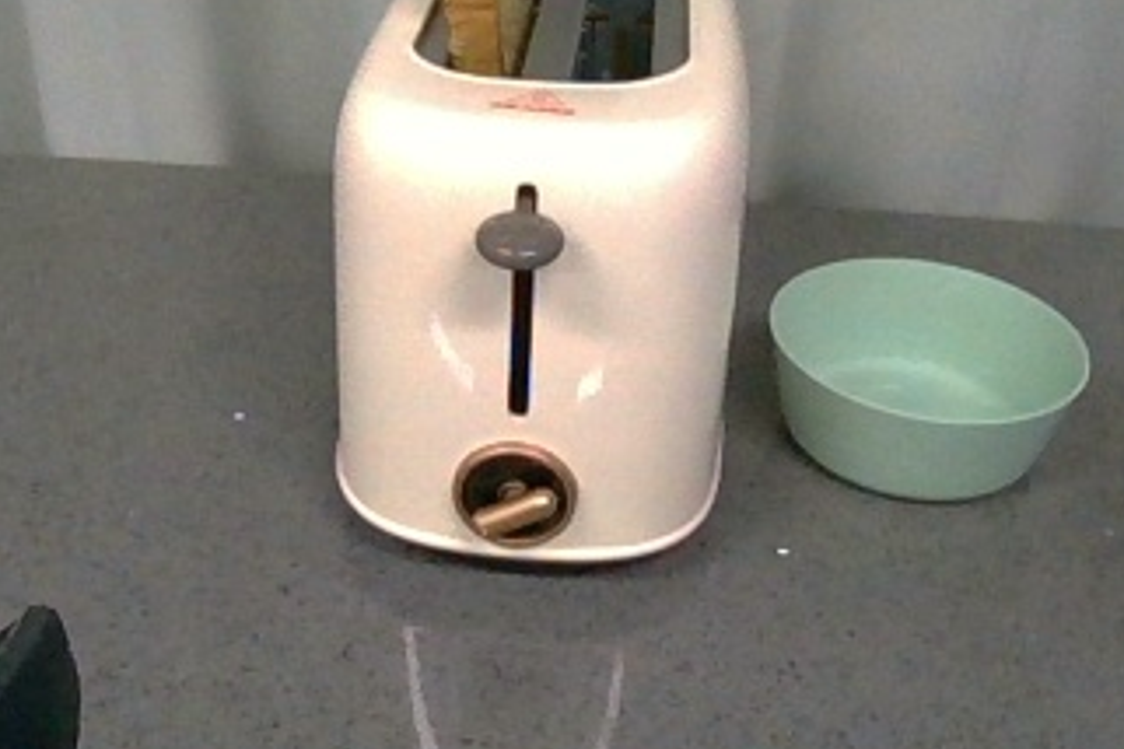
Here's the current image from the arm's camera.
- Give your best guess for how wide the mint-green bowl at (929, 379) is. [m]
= 0.113
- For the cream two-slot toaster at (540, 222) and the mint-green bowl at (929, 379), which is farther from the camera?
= mint-green bowl
